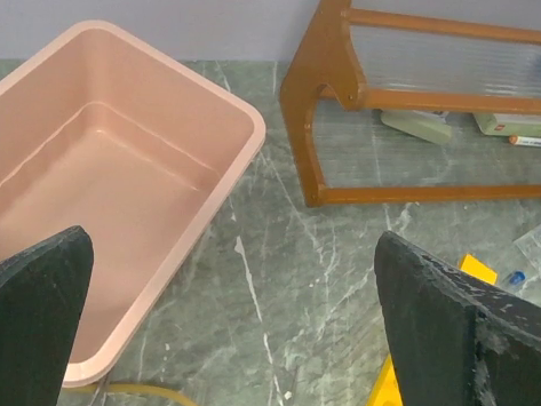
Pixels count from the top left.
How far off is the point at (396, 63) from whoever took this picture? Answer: 55.2 cm.
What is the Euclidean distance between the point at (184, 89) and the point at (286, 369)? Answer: 30.0 cm.
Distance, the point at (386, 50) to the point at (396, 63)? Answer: 2.3 cm.
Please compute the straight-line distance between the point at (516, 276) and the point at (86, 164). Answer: 55.6 cm.
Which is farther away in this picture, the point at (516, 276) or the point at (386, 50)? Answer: The point at (516, 276).
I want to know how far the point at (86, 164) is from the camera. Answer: 54.8 cm.
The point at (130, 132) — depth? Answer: 56.1 cm.
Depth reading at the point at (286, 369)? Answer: 50.9 cm.
